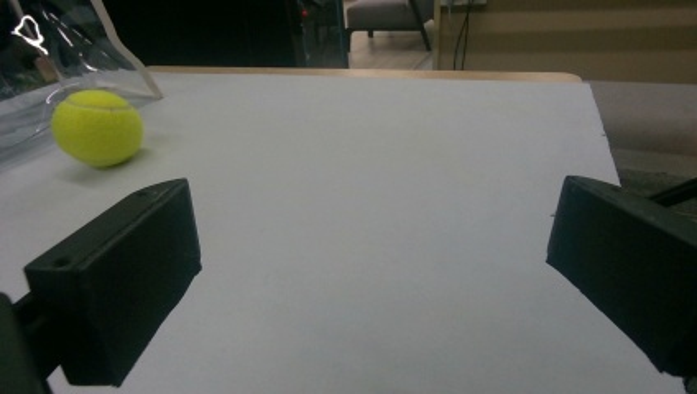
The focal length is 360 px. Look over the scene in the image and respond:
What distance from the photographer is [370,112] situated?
365 millimetres

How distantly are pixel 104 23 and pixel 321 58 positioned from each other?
5.405 feet

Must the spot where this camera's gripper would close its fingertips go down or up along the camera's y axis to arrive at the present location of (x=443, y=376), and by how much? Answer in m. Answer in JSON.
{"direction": "down", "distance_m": 0.063}

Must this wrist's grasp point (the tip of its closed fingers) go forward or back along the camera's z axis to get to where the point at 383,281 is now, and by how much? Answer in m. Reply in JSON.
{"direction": "forward", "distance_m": 0.068}

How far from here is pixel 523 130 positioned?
29.3 cm

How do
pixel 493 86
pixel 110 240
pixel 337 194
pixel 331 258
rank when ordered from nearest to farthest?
pixel 110 240 < pixel 331 258 < pixel 337 194 < pixel 493 86

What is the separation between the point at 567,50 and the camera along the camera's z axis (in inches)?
51.30

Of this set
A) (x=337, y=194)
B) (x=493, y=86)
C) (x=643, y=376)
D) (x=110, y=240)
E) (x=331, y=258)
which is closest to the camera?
(x=110, y=240)

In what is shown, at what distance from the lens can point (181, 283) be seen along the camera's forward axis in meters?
0.08

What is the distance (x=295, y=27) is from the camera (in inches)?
64.72

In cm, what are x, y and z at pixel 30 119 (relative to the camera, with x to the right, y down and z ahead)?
(-41.4, -10.1, 46.2)

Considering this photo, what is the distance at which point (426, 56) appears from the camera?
2876mm

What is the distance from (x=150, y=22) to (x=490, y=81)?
45.10 inches

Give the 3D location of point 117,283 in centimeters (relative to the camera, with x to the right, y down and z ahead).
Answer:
(-4.0, 1.5, 6.2)

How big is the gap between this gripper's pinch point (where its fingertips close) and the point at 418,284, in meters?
0.08

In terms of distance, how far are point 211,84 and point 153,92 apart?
76 mm

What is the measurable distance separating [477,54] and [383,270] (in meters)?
1.48

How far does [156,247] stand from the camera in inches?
2.87

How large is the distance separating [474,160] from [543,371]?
160 millimetres

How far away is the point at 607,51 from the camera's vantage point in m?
1.26

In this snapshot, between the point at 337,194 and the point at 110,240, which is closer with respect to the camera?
the point at 110,240

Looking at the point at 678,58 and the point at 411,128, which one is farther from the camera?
the point at 678,58

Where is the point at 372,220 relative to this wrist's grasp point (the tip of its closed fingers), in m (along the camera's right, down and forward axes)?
(0.006, 0.008, 0.108)

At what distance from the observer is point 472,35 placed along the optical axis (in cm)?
140.9

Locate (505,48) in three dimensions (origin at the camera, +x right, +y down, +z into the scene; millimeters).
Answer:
(613, -578, 1384)

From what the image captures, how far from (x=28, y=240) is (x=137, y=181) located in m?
0.08
